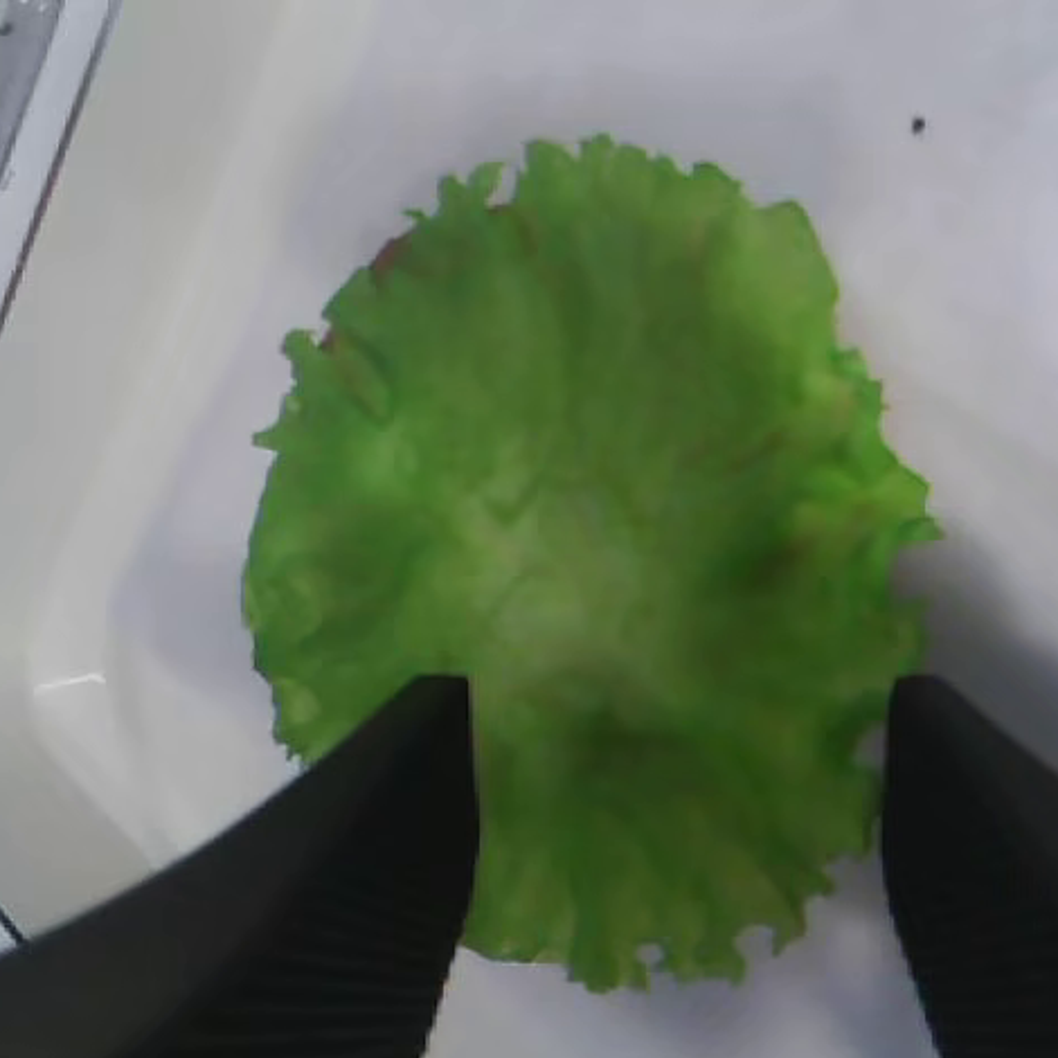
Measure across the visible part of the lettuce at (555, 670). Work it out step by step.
Physical size ~ 11.5 cm
Edges: (480, 953), (690, 171)
Size in pixels = sqrt((690 - 480)**2 + (953 - 171)**2) = 810 px
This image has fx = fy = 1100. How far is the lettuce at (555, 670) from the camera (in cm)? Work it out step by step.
Distance from the camera = focal length * physical size / size in pixels = 1100 * 11.5 / 810 = 15.6 cm
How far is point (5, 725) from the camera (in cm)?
23.5
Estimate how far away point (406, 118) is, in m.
0.188
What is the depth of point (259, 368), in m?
0.206
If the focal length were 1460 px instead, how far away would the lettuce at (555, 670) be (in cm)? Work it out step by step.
Distance from the camera = focal length * physical size / size in pixels = 1460 * 11.5 / 810 = 20.7 cm
